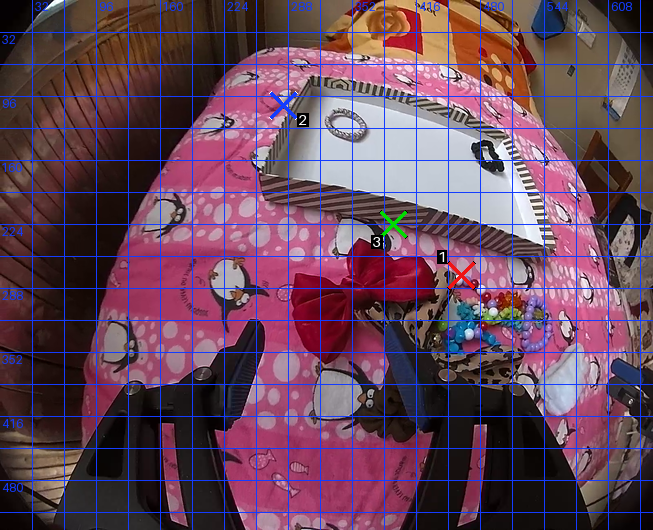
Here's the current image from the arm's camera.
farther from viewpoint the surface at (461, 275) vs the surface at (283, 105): surface at (283, 105)
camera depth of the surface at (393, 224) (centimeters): 22.8
